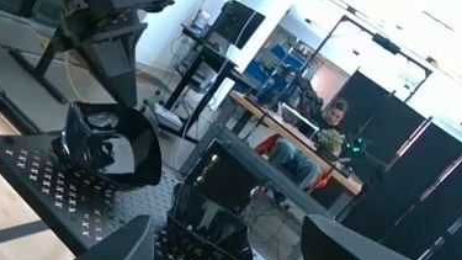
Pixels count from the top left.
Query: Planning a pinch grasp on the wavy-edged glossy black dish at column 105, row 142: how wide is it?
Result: about 0.09 m
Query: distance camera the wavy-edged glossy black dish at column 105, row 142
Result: about 0.37 m
